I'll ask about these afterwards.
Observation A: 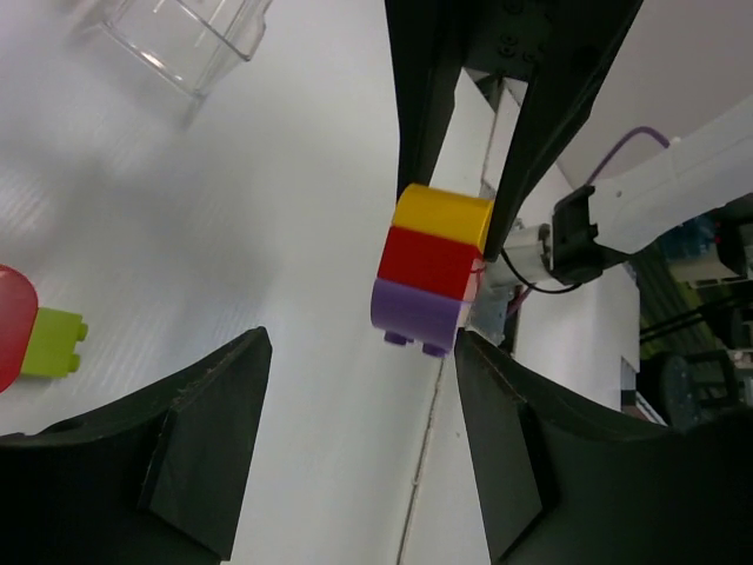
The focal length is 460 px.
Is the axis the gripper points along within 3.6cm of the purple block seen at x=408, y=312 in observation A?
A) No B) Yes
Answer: B) Yes
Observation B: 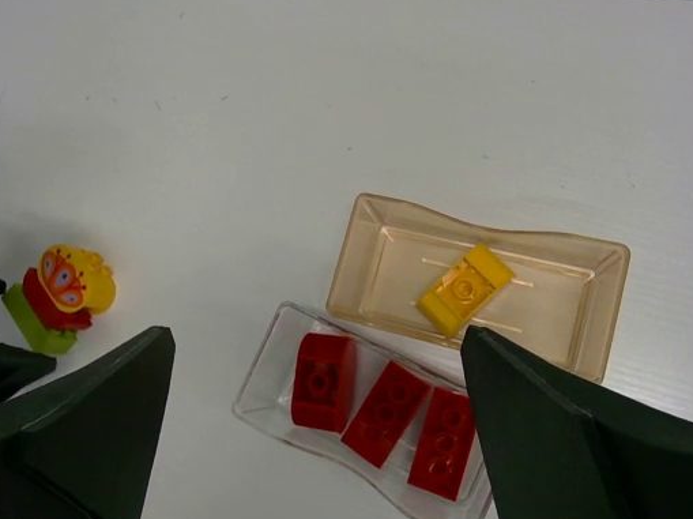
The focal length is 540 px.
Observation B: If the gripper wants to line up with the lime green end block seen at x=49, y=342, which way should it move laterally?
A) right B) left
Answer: B) left
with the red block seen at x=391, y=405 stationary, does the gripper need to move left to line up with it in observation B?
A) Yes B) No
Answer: B) No
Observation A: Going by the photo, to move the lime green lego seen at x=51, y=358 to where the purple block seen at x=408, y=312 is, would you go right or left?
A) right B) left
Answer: A) right
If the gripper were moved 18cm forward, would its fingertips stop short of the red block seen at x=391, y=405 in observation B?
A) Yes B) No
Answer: B) No
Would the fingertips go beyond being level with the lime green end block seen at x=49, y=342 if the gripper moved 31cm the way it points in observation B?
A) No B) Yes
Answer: B) Yes
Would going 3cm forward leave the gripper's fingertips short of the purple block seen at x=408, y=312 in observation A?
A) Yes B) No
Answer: B) No
